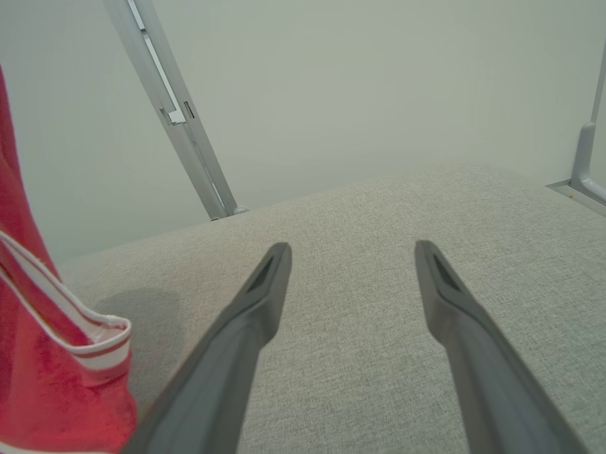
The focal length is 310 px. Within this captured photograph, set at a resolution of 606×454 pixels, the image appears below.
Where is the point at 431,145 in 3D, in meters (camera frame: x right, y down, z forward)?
(0.322, -0.206, 0.746)

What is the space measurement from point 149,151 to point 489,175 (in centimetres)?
67.3

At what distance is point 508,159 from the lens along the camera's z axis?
0.768m

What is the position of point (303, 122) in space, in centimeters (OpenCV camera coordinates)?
(0.3, -23.9, 70.9)

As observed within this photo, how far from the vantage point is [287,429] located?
0.609 ft

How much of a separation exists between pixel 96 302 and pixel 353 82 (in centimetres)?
60.8

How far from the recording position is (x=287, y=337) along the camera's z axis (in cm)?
24.0

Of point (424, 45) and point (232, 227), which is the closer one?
point (232, 227)

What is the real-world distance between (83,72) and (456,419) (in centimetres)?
79.9

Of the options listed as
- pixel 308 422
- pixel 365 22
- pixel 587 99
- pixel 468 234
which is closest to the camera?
pixel 308 422

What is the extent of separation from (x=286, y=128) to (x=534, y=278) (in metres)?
0.601

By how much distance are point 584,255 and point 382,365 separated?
0.657 feet

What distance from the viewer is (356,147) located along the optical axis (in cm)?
74.4

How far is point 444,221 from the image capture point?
1.033ft

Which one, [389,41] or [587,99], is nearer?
[389,41]

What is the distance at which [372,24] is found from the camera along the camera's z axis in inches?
24.18

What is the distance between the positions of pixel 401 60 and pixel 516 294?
0.601 m

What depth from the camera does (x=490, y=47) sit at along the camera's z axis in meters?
0.635

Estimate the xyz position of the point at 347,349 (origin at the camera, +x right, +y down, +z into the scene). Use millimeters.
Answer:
(32, 87, 218)

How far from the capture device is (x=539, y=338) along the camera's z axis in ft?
0.607

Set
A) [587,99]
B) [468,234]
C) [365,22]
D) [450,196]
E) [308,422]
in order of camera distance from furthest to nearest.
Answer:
[587,99]
[365,22]
[450,196]
[468,234]
[308,422]

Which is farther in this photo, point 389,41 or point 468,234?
point 389,41

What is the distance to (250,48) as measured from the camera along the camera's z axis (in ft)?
2.074
